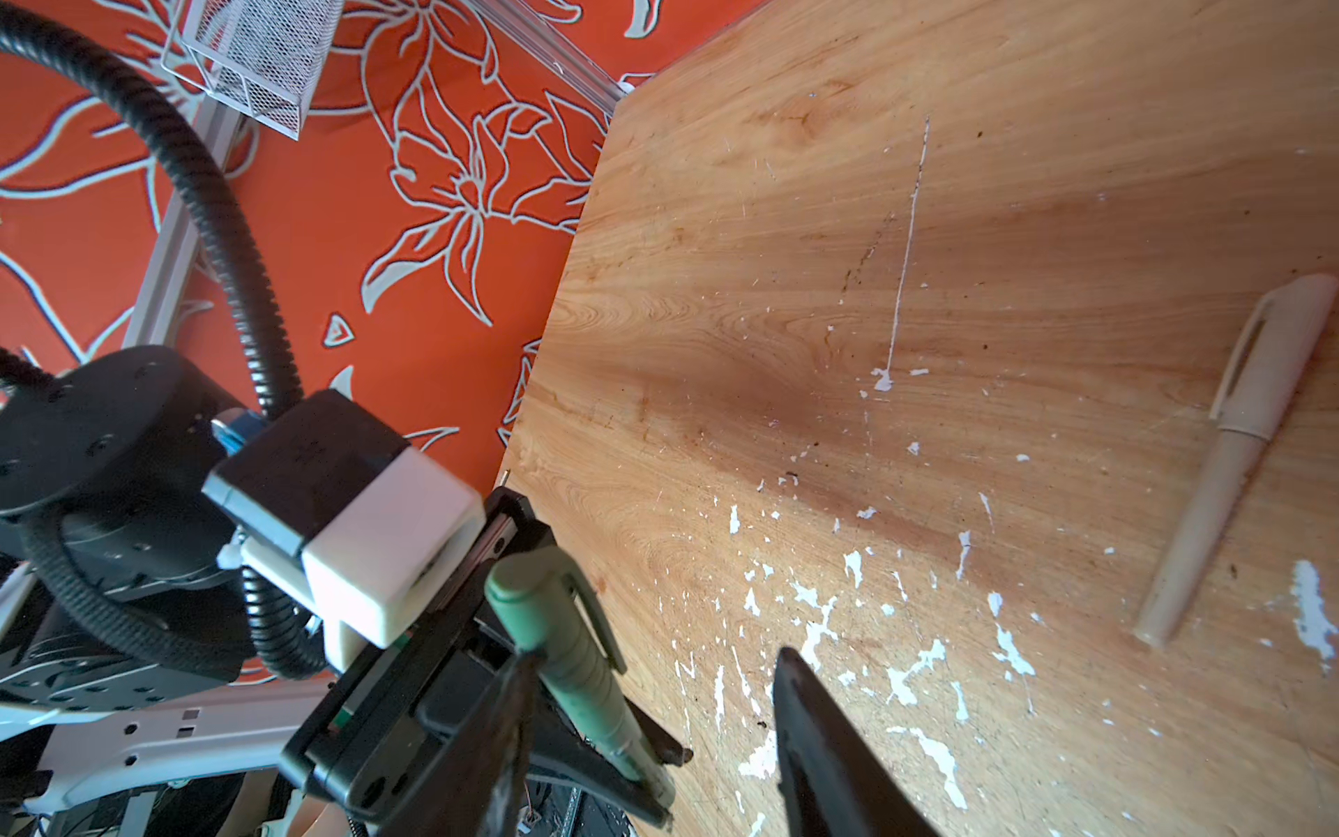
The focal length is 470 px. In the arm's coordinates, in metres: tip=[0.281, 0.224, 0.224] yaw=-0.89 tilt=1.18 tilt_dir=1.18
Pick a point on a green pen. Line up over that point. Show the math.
Green pen: pixel (537, 579)
Spot straight below the gripper: (998, 663)
Gap right in the picture ≈ -0.001 m
Gap up in the picture ≈ 0.015 m
Picture right, in the arm's axes = (cos(yaw), sin(yaw)) = (cos(-0.89), sin(-0.89)) = (0.629, -0.777)
Picture up, in the arm's axes = (-sin(yaw), cos(yaw)) = (0.777, 0.629)
Move = gap right · picture right + gap up · picture up = -0.001 · (0.629, -0.777) + 0.015 · (0.777, 0.629) = (0.011, 0.010) m
Target = tip + move = (0.281, 0.224) + (0.011, 0.010) = (0.292, 0.234) m
Length of the move = √(0.011² + 0.010²) = 0.015 m
Lined up already (within 0.02 m)? 0.015 < 0.02, so yes
